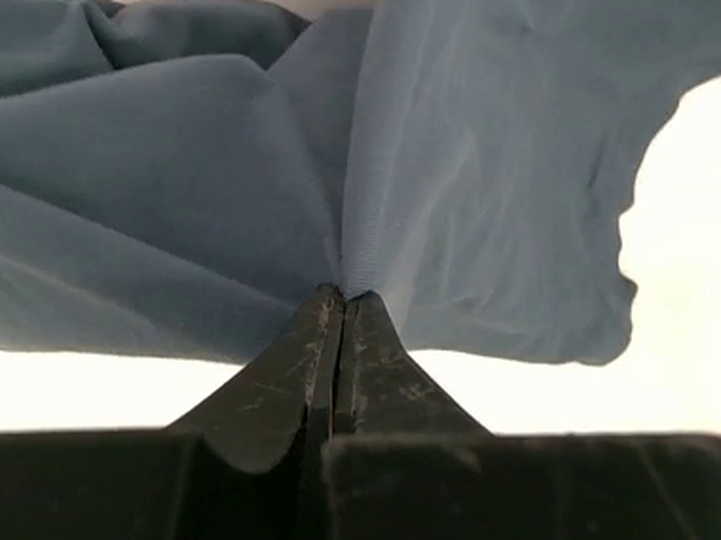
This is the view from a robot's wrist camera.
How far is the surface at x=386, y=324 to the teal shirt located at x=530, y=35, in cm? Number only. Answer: 27.0
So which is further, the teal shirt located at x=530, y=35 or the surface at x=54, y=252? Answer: teal shirt located at x=530, y=35
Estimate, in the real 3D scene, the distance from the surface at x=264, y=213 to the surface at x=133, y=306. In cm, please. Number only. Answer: 4.9
